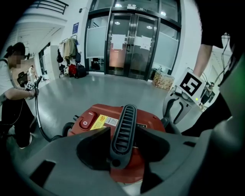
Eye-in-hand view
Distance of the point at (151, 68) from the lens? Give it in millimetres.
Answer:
1829 mm
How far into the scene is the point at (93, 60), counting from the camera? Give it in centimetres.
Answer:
195.3 cm
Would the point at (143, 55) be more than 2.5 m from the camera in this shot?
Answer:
Nope
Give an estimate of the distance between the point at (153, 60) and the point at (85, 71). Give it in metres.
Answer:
2.481 m
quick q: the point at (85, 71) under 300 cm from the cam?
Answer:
Yep
